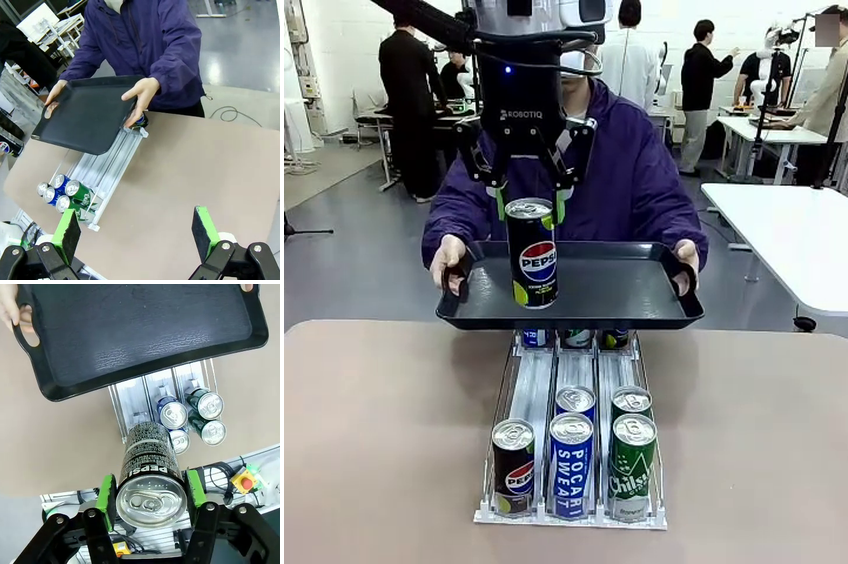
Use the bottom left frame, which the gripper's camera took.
The depth of the can at <150, 476> is 140 millimetres.
The depth of the spot at <252, 539> is 85 millimetres.
The depth of the spot at <44, 546> is 89 millimetres.
The depth of the spot at <117, 448> is 555 millimetres.
The depth of the spot at <202, 532> is 90 millimetres.
The depth of the spot at <86, 444> is 551 millimetres.
Seen from the camera, the spot at <95, 304> lies at a depth of 305 millimetres.
The image puts the spot at <224, 389> at a depth of 513 millimetres.
